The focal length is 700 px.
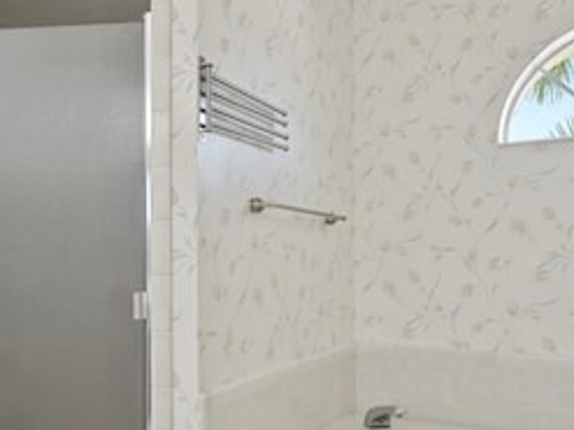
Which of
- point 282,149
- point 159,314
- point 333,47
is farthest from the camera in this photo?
point 333,47

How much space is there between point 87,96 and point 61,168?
0.75 ft

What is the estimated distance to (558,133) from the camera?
8.98 feet

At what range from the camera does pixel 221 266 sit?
2016 millimetres

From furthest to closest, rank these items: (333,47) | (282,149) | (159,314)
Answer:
(333,47)
(282,149)
(159,314)

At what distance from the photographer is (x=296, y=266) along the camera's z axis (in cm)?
248

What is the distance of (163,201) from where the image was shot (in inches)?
75.6

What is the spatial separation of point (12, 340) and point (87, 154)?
0.61 m

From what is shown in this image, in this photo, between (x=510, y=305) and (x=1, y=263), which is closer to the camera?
(x=1, y=263)

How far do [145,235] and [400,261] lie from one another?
4.09 ft

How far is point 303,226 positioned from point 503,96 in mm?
950

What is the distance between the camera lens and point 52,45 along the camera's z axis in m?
2.12

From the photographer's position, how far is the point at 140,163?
2.05 metres

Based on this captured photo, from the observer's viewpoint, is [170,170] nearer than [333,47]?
Yes

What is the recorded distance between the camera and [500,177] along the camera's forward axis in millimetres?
2759

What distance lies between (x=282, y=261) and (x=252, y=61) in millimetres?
662

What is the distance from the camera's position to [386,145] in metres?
2.96

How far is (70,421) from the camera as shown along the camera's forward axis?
6.73 feet

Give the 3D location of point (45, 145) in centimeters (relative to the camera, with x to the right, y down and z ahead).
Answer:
(-73, -21, 210)

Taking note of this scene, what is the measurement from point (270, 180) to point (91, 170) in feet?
1.91

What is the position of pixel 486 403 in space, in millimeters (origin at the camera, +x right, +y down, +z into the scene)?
(767, 731, 2710)

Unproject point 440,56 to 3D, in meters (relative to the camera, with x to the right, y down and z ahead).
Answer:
(0.61, -0.63, 2.89)

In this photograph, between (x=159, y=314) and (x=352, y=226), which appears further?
(x=352, y=226)
